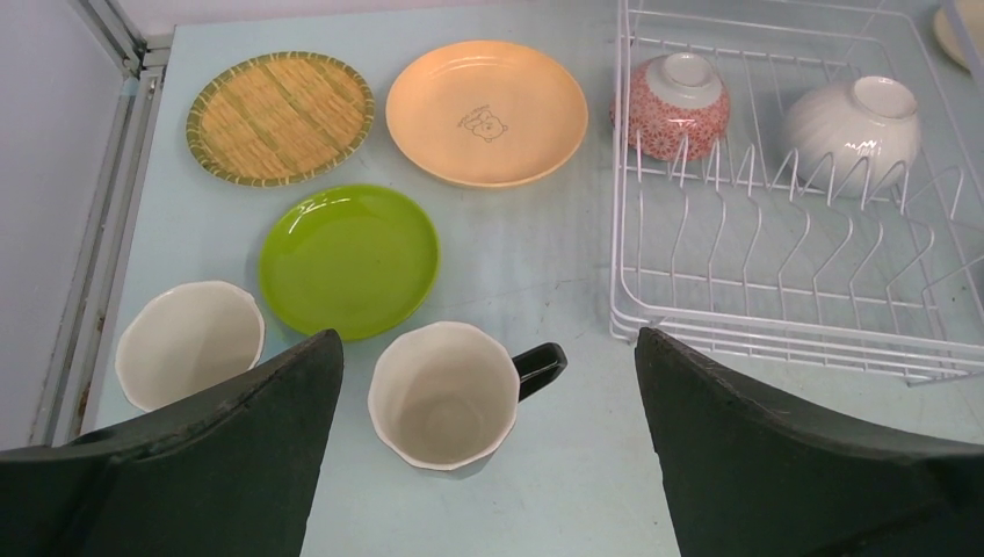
Input: What's the approach distance from the fingertips to the rack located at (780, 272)?
Output: 21 cm
Input: In the approach direction, what's the distance between the fingertips and the white bowl located at (852, 121)?
Output: 30 cm
Input: how far sideways is the white bowl located at (852, 121) from the tool tip
Output: 31 cm right
